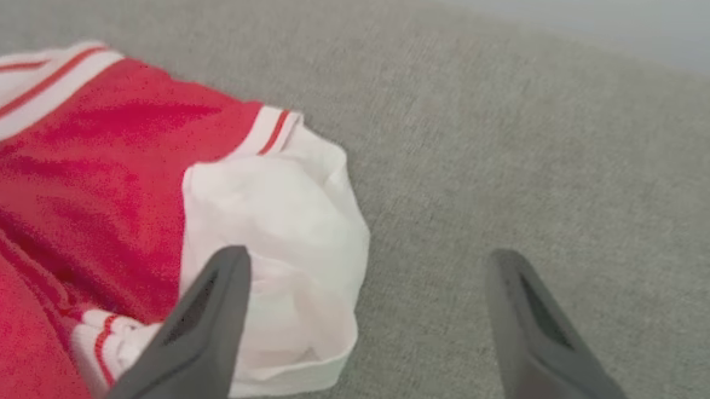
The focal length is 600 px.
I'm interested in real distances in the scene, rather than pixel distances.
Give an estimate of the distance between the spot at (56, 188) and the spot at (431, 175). 5.8 in
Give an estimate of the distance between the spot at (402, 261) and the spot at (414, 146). 2.0 in
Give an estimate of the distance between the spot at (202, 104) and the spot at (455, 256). 4.6 in
